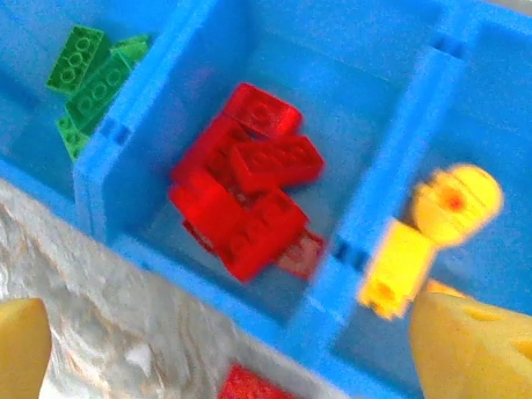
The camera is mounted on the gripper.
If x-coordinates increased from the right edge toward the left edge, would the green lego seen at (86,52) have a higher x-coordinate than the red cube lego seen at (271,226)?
yes
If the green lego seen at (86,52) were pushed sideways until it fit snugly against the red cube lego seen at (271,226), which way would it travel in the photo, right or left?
right
